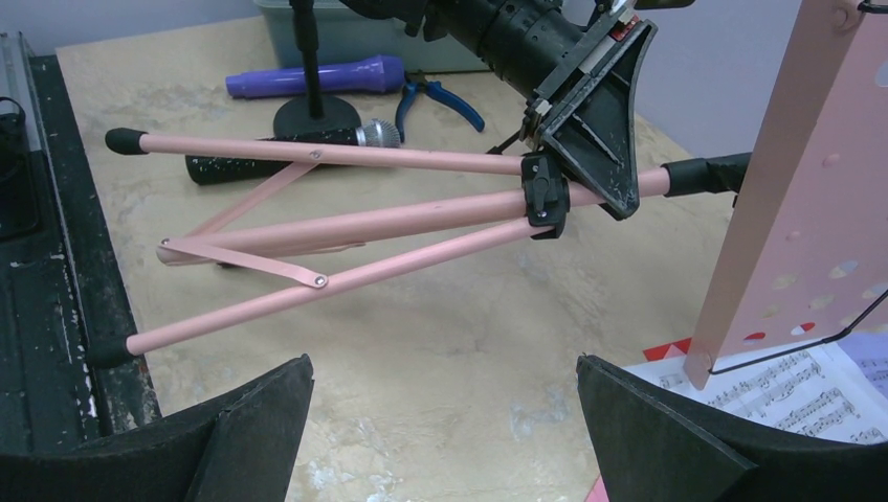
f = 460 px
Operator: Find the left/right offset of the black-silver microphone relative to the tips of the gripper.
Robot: 25.4 centimeters to the left
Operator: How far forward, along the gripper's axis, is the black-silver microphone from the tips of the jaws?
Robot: 34.5 centimeters
